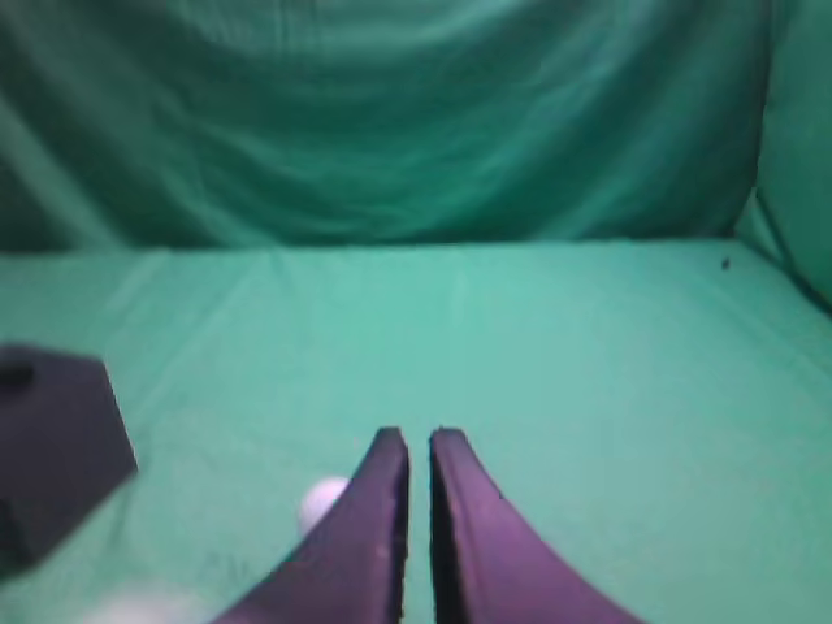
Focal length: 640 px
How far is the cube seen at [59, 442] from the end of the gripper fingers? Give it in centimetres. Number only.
32.6
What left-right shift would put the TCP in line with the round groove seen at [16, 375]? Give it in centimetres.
left 21.1
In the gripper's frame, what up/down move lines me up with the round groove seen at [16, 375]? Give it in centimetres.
down 11.4
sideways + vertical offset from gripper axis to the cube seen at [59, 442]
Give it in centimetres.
left 19.9, down 15.9
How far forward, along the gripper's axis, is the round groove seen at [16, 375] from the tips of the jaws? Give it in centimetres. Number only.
20.4
